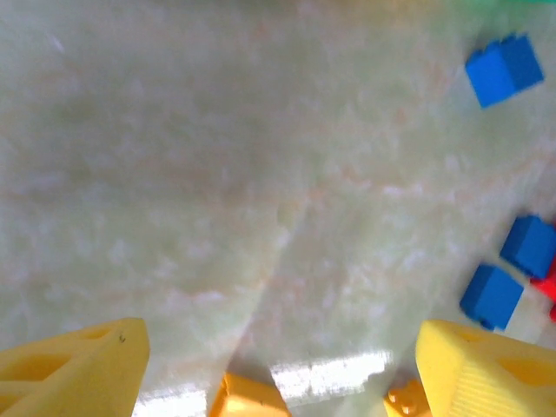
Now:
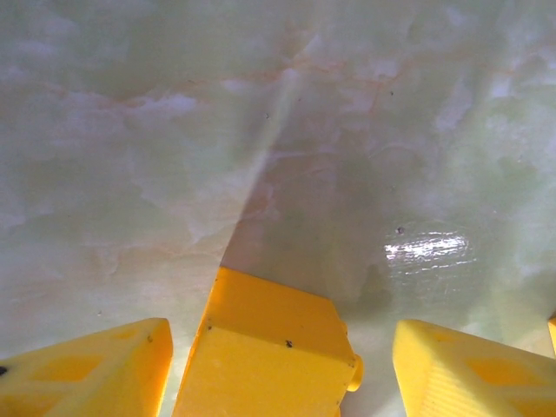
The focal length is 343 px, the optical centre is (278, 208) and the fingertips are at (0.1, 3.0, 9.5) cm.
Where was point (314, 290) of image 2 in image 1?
[270, 384]
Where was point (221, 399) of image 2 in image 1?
out of view
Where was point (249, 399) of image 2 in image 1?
out of view
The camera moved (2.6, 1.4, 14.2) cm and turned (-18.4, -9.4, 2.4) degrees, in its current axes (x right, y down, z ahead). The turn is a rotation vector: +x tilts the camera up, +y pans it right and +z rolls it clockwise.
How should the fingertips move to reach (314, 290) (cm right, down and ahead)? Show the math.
In image 1: (270, 384)
Lens distortion: small, but the shift is too small to rely on once the turn is undone
Depth by eye ~ 11.0 cm
Right of the camera = (x - centre x) * depth / focal length = (314 - 278) * 11.0 / 343 = 1.2 cm
Down from the camera = (y - centre y) * depth / focal length = (290 - 208) * 11.0 / 343 = 2.6 cm
Offset = (right, down, depth) - fingertips = (1.2, 2.6, 11.0) - (0.1, 3.0, 9.5) = (1.1, -0.4, 1.5) cm
Would closing now pinch that exact spot? maybe
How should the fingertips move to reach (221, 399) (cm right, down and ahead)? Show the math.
In image 1: out of view, so can't triangulate
Depth by eye ~ 8.1 cm
Right of the camera = (x - centre x) * depth / focal length = (221 - 278) * 8.1 / 343 = -1.3 cm
Down from the camera = (y - centre y) * depth / focal length = (399 - 208) * 8.1 / 343 = 4.5 cm
Offset = (right, down, depth) - fingertips = (-1.3, 4.5, 8.1) - (0.1, 3.0, 9.5) = (-1.4, 1.5, -1.4) cm
Would closing now pinch that exact spot? yes
